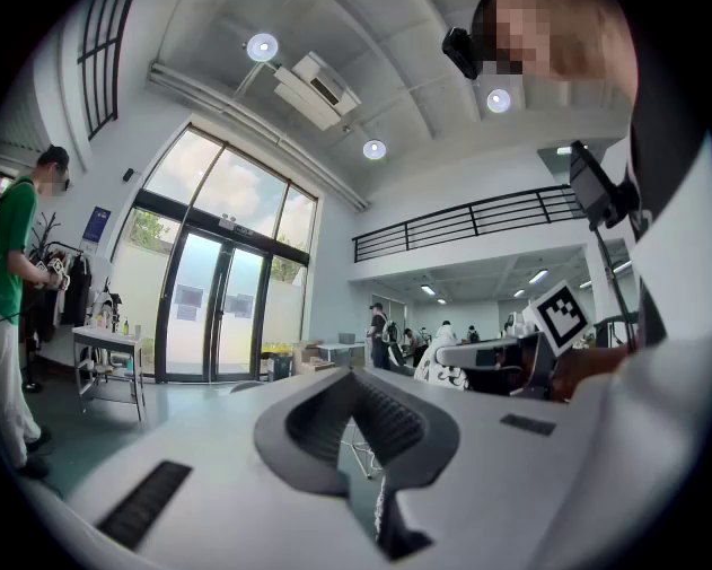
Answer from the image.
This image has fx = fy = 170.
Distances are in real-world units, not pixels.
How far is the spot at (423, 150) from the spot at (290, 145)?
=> 347.3 cm
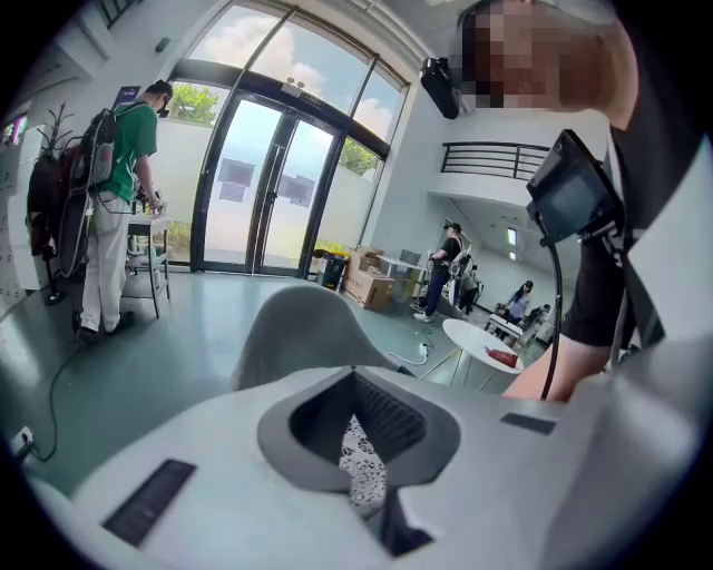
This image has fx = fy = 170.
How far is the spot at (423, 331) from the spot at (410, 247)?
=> 187.9 cm
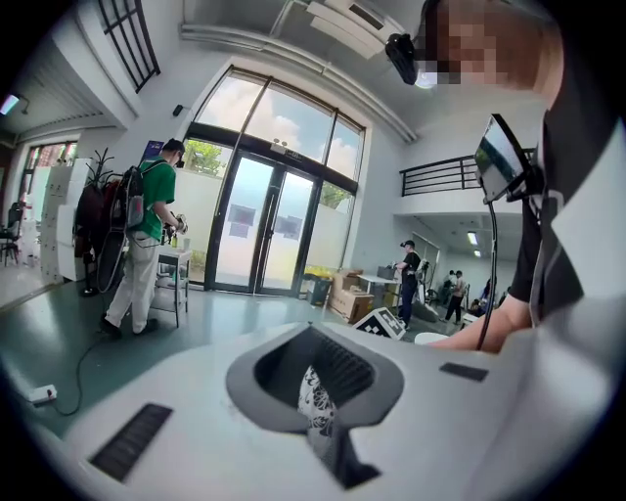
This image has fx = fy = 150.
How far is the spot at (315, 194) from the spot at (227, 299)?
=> 230.6 cm
